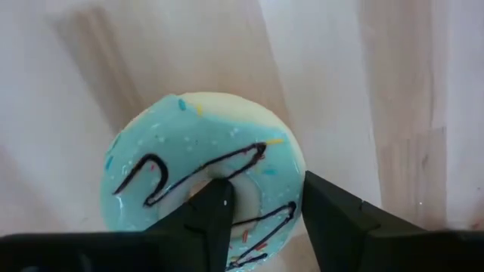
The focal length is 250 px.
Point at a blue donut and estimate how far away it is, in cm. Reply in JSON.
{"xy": [184, 146], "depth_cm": 8.9}
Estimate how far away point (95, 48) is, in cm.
10.4
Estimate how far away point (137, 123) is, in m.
0.090
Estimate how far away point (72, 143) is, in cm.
11.7
